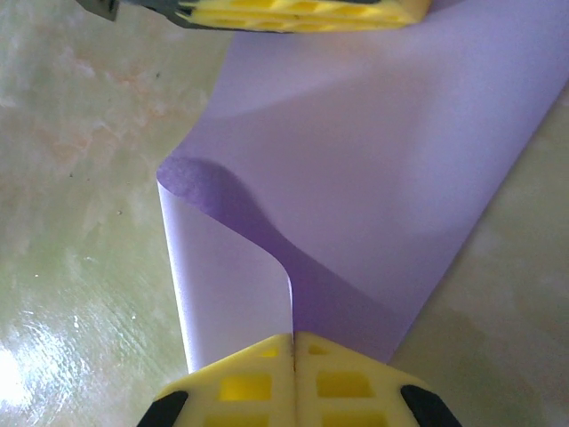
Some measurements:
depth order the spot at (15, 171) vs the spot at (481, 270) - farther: spot at (15, 171)
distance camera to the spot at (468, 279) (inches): 3.4
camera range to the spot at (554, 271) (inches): 3.1
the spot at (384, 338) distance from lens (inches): 3.7
